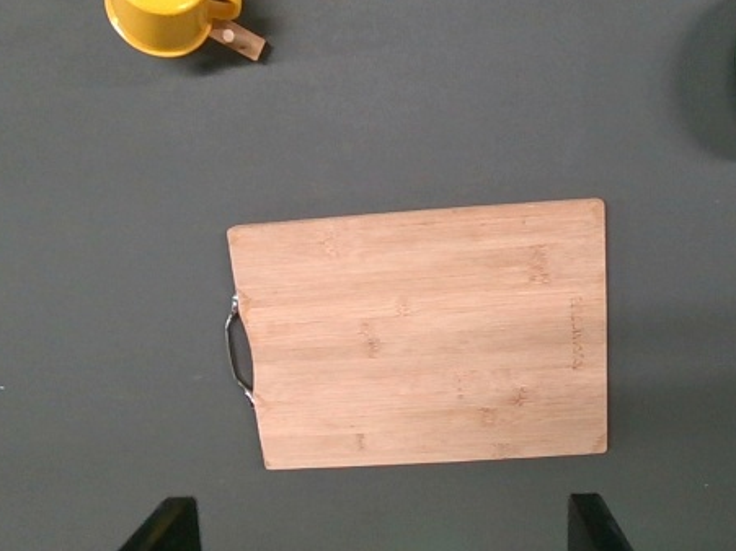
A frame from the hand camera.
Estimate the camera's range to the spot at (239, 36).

Approximately 52.0 cm.

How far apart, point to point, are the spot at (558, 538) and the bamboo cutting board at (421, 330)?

Approximately 25.9 cm.

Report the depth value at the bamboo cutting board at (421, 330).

Approximately 57.1 cm.

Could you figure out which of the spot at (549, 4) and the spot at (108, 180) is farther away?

The spot at (108, 180).

